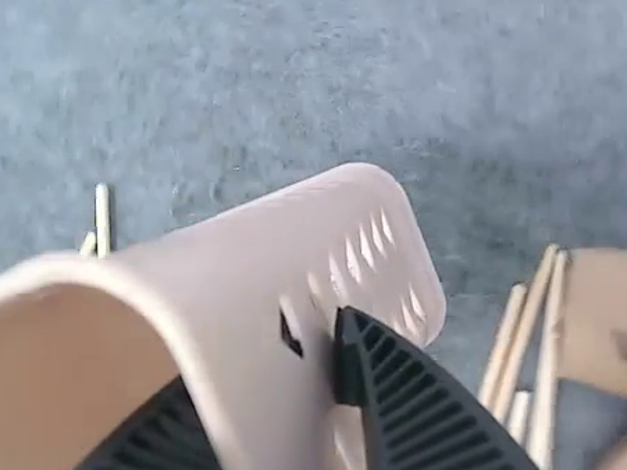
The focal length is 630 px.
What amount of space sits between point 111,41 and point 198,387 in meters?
0.309

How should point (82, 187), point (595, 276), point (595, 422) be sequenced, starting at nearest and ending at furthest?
1. point (595, 276)
2. point (595, 422)
3. point (82, 187)

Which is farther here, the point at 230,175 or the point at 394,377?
the point at 230,175

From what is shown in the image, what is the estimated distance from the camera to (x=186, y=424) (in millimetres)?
99

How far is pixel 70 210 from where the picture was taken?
33.7cm

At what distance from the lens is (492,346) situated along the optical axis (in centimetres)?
28.2

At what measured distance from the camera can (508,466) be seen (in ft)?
0.287

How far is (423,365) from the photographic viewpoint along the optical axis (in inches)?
4.48

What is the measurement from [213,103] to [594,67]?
198 millimetres

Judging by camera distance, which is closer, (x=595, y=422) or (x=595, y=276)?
(x=595, y=276)

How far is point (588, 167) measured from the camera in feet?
0.967

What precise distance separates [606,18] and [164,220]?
0.819 feet

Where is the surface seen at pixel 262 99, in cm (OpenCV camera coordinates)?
(-2.7, -7.2, 33.5)

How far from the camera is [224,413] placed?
0.095 metres

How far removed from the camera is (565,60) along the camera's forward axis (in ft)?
1.019

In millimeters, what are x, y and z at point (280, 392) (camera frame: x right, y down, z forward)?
(-6, 28, 112)

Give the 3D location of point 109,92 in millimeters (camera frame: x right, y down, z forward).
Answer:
(-110, -77, 350)

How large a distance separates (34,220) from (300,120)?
14.8 cm

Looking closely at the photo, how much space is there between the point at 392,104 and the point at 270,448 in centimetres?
24.6

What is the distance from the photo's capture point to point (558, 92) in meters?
0.307

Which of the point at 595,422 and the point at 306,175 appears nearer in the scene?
the point at 595,422

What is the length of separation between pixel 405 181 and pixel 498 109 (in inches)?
2.38

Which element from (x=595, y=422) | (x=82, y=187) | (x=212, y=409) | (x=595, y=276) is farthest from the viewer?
(x=82, y=187)
